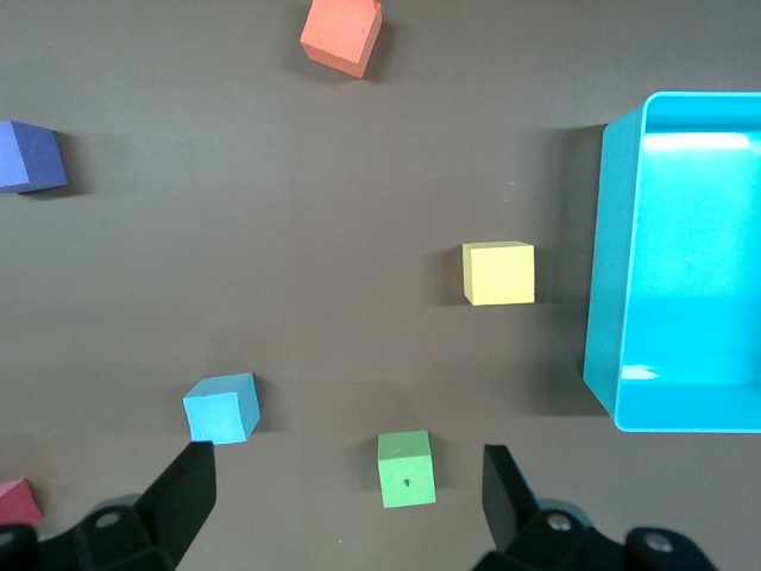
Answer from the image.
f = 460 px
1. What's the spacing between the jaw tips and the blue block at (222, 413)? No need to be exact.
Approximately 382 millimetres.
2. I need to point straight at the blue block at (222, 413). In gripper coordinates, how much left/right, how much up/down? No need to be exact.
161 millimetres to the left, then 116 millimetres down.
